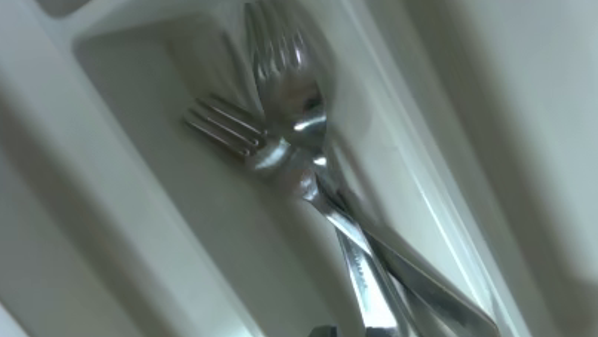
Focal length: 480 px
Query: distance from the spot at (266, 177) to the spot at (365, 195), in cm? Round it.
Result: 5 cm
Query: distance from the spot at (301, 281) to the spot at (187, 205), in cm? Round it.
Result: 7 cm
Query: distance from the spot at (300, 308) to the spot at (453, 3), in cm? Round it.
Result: 16 cm
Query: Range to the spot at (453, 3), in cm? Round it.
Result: 20 cm
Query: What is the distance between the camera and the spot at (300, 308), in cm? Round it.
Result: 24 cm
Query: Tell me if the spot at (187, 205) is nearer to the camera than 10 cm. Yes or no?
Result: no
